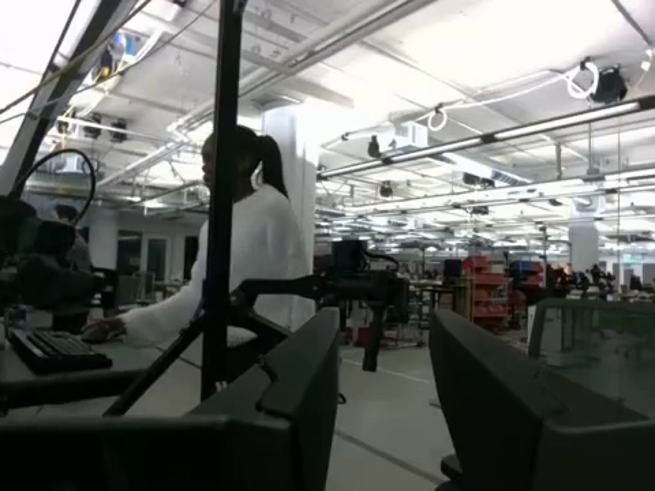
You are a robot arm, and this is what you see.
Along the camera's viewing axis, the point at <607, 201> is 4.14 m out.
The range from the camera to the point at <150, 250> is 4.29 m.
The straight-line distance between the point at <228, 70> and the point at <622, 188> is 4.45 m.
In terms of distance to the camera, between the point at <255, 63> and the point at <534, 254> the larger belongs to the point at <534, 254>.
The point at <228, 70> appears at a camera distance of 0.76 m.
Out of the point at <296, 60> and the point at <622, 188>, the one further from the camera is the point at <622, 188>.
